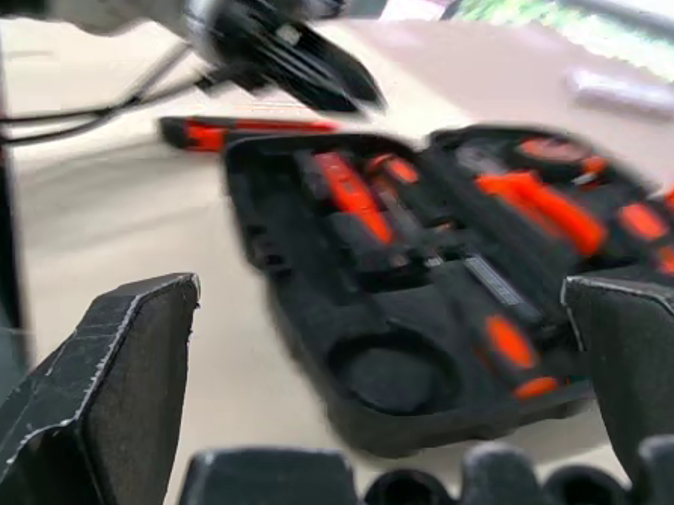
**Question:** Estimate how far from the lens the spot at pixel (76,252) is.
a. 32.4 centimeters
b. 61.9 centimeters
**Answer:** a

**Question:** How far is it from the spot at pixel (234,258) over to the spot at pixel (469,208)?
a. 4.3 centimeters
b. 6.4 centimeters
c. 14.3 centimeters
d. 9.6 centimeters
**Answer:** c

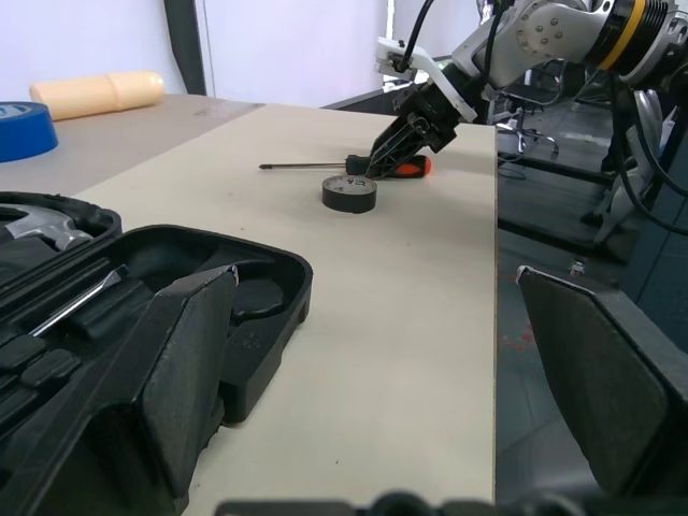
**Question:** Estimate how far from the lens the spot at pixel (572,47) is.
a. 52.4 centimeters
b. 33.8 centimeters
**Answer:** b

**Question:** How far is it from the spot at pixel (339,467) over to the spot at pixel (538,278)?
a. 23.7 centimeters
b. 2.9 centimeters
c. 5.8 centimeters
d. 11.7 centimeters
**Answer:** d

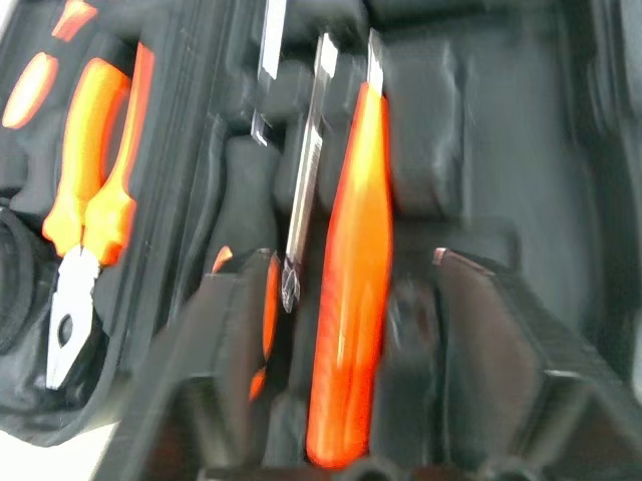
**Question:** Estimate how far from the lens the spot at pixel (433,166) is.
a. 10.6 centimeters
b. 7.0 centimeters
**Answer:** a

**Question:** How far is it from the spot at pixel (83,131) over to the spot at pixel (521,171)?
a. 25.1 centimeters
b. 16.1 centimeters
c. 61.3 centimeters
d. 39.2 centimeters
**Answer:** b

